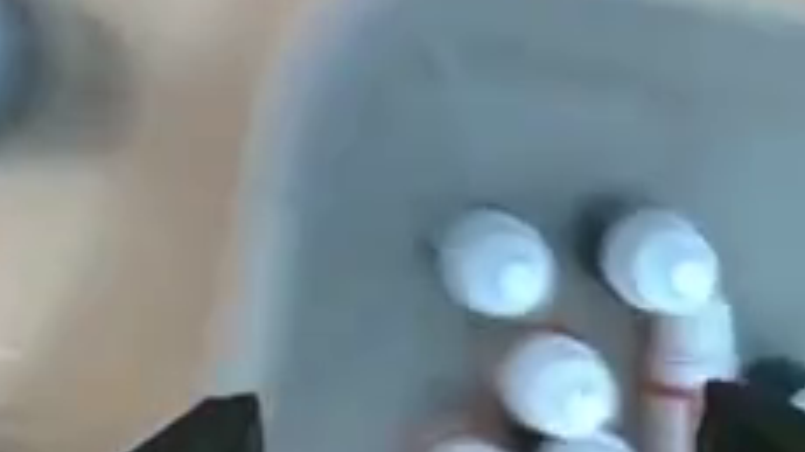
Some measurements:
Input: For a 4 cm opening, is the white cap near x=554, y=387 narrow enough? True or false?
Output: True
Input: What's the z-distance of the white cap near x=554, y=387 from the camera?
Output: 19.5 cm
